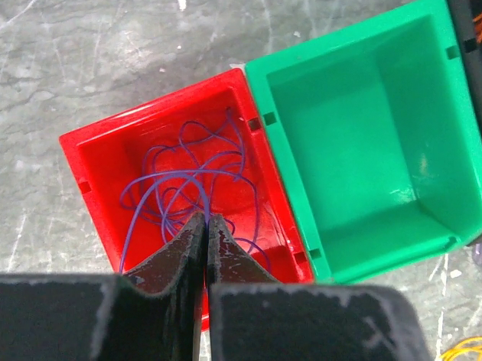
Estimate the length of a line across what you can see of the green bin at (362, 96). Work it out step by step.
Real span ≈ 11.9 cm
Edge pixels: (282, 177), (474, 111)
Span in the image = √((474 − 282)² + (177 − 111)²) = 203 px
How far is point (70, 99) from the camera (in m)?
0.275
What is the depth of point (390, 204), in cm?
28.0
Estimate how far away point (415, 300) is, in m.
0.294
